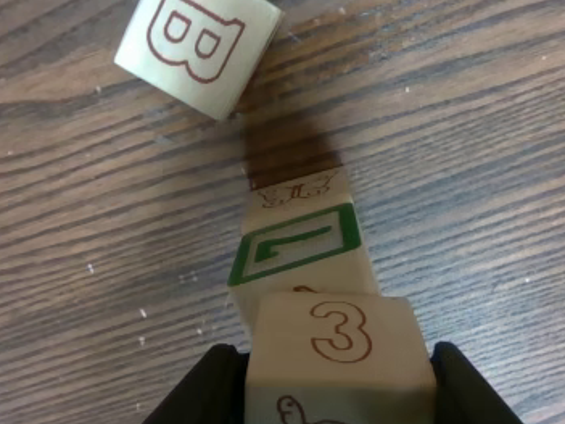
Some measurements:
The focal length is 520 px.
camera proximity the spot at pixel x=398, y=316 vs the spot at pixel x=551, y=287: the spot at pixel x=398, y=316
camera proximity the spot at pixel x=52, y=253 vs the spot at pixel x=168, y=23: the spot at pixel x=168, y=23
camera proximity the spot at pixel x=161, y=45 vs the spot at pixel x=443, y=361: the spot at pixel x=443, y=361
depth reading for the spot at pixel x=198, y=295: 18 cm
